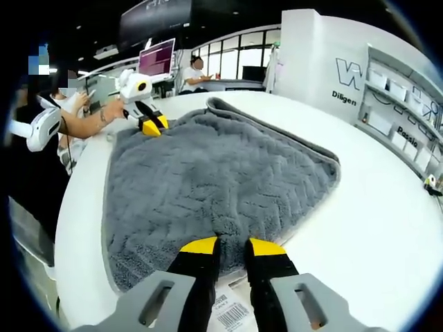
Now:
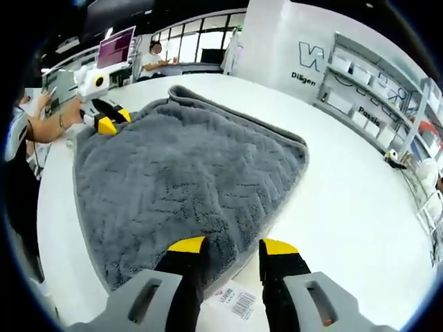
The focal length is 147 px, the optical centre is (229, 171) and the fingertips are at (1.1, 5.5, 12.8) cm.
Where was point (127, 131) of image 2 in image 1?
[165, 135]
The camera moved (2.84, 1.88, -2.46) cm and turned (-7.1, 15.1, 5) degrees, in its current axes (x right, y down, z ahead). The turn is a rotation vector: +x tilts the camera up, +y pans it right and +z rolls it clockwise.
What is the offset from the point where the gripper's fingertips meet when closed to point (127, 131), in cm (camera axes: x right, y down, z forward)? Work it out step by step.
In image 1: (165, 135)
Lens distortion: too large to triangulate
Depth by eye ≈ 21.3 cm
Right of the camera ≈ -18.6 cm
Down from the camera ≈ -7.5 cm
From the fingertips = (right, down, depth) − fingertips = (-18.6, -7.5, 21.3) − (1.1, 5.5, 12.8) = (-19.7, -13.0, 8.5) cm
Would closing now pinch that exact spot? no
